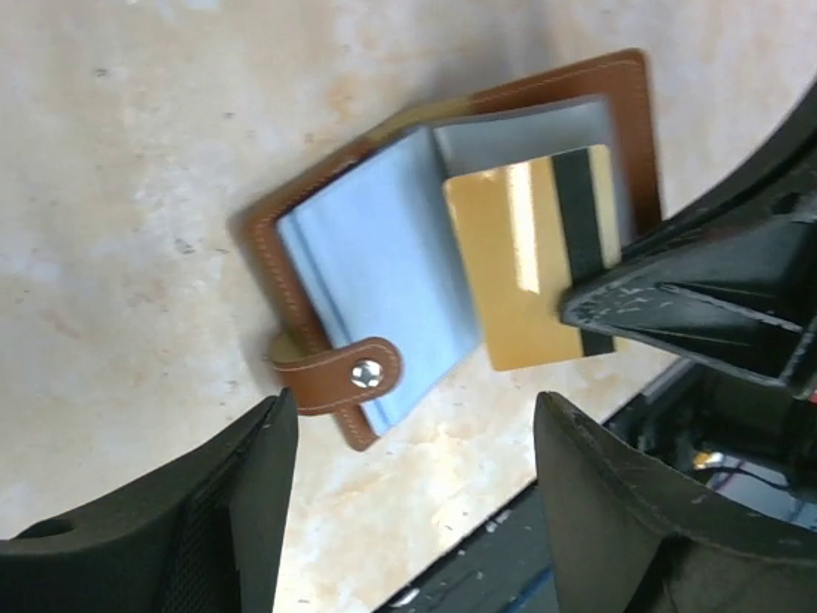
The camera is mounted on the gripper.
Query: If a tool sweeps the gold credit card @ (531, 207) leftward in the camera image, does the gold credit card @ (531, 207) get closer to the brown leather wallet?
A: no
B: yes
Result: B
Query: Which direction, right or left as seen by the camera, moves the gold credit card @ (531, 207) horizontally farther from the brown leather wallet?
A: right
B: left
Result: A
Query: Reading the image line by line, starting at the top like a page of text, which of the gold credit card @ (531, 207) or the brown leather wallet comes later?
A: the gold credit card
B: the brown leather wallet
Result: B
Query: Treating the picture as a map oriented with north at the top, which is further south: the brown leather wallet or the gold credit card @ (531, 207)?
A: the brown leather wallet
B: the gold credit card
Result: A
